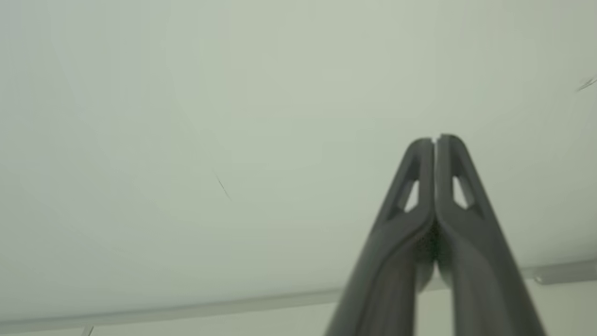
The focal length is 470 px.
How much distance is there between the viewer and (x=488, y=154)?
795 mm

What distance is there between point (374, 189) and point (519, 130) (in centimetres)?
28.6

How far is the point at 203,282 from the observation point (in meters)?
1.092

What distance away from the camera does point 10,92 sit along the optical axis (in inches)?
31.80

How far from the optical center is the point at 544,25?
62.6cm

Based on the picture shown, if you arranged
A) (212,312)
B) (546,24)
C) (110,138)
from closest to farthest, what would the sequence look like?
(546,24)
(110,138)
(212,312)

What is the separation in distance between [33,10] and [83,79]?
4.45 inches

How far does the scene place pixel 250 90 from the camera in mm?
765

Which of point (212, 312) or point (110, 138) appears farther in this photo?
point (212, 312)

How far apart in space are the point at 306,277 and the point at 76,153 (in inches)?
19.58

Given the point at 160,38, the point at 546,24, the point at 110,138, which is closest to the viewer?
the point at 546,24

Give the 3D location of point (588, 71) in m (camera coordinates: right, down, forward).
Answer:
(0.458, -0.153, 0.663)

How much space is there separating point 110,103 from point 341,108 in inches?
13.95

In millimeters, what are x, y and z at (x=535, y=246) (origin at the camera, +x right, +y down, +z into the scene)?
(504, 175, 943)

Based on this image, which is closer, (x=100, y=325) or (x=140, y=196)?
(x=140, y=196)

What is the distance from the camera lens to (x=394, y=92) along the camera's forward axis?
737mm

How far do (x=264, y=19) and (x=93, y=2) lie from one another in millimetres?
224

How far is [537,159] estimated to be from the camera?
31.14 inches

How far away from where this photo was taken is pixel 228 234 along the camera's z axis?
98.7cm

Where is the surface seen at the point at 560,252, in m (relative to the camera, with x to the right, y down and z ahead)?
(0.567, 0.191, 0.947)

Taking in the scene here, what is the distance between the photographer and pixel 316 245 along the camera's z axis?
99.4 cm

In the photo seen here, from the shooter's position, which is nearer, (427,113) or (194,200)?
(427,113)

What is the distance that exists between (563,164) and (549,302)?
314 millimetres
